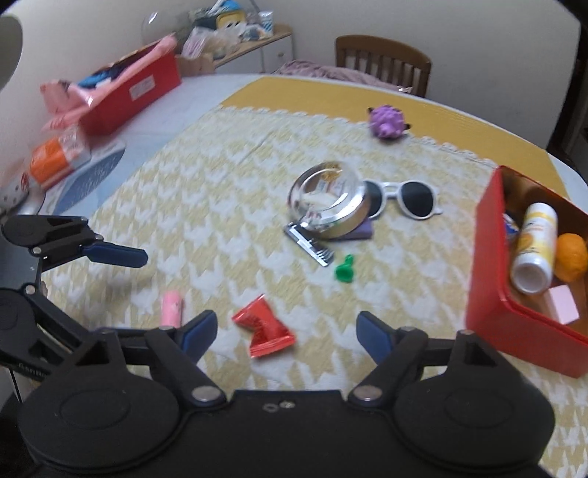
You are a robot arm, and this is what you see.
Camera distance of the wooden chair located at [382, 63]? Tell me briefly. Around 88.6 cm.
The purple plush toy located at [386, 121] is how far from the camera? Answer in a sentence. That's 32.9 cm.
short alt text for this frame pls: Gripper over a table of small household items
Please report the distance between the lens and the small comb located at [311, 245]. Tell me briefly. About 25.0 cm.
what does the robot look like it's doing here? It seems to be reaching for a small red wrapped packet on the table.
which is deeper the red wrapped packet located at [263, 327] or the round silver tin located at [327, 204]
Tell me briefly. The round silver tin, by depth.
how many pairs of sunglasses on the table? There is one pair of sunglasses.
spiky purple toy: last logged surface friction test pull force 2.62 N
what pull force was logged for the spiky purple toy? 2.62 N
